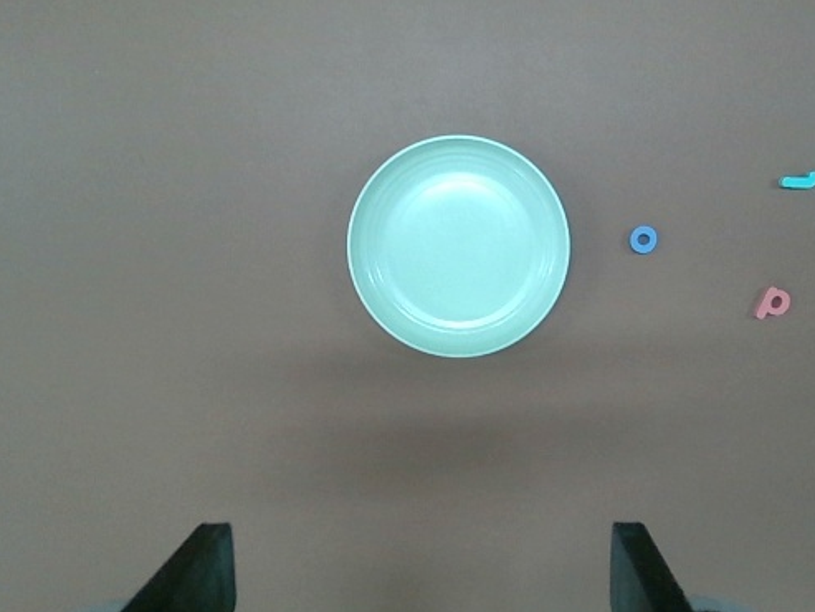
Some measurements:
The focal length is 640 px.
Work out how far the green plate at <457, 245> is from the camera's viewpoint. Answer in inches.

23.0in

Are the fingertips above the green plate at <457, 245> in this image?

No

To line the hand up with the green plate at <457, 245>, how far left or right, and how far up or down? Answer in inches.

Right by 0.1in; up by 2.8in

